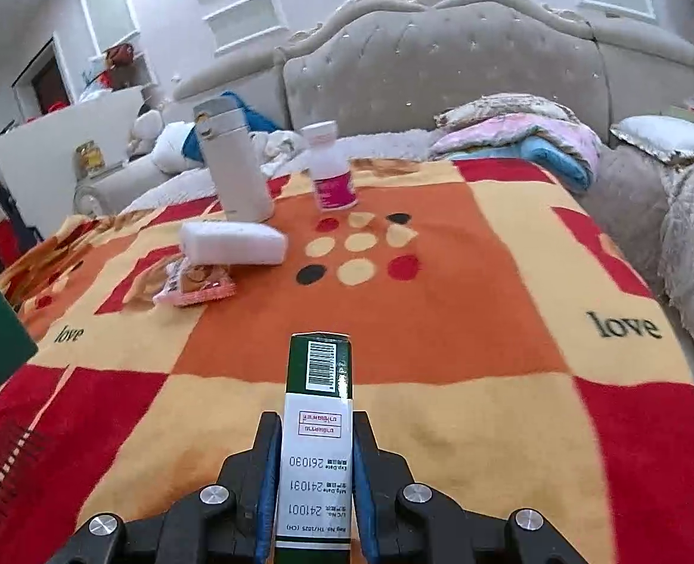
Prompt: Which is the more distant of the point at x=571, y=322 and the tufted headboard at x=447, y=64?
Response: the tufted headboard at x=447, y=64

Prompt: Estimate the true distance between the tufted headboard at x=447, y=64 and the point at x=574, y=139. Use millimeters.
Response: 718mm

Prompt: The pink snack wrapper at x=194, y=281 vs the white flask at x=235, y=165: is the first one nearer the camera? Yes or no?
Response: yes

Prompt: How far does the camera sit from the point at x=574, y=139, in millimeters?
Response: 803mm

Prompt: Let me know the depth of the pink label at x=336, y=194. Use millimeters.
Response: 427mm

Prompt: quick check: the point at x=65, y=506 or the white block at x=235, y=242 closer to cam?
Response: the point at x=65, y=506

